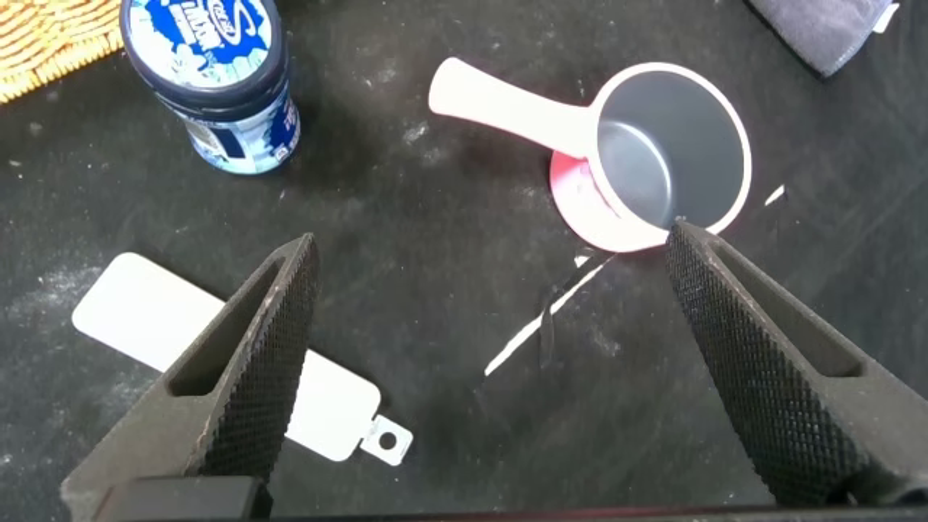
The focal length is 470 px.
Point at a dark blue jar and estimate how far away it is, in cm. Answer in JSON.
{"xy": [205, 44], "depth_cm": 14.7}
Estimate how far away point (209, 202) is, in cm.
21.5
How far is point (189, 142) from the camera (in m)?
0.216
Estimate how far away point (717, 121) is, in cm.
23.5
